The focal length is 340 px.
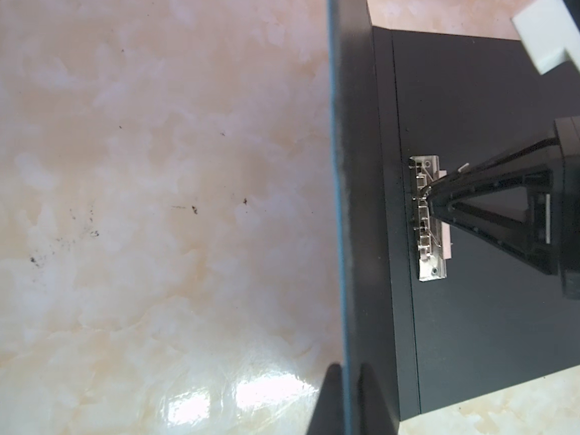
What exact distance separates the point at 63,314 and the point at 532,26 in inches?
11.89

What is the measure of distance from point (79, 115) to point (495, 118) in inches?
12.93

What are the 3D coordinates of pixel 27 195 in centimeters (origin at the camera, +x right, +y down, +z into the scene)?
(-15.7, -1.4, 23.9)

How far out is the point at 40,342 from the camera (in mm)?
243

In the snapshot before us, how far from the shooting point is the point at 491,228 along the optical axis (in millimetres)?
187

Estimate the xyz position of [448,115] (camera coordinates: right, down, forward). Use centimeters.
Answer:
(14.2, -8.5, 27.7)

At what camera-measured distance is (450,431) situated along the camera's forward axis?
0.945 ft

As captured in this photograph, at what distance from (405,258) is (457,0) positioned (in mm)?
227

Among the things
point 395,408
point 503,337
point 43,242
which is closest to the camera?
point 43,242

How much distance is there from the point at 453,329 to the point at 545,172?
0.18 metres

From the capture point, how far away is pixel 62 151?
24.1 centimetres

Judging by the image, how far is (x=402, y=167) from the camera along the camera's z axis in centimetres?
27.2

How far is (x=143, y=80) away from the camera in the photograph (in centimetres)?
24.6

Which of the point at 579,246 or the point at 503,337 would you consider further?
the point at 503,337

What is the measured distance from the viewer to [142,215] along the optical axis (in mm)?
249

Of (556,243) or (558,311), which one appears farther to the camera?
(558,311)

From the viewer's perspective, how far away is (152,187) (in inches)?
9.80

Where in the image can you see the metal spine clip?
(428,224)
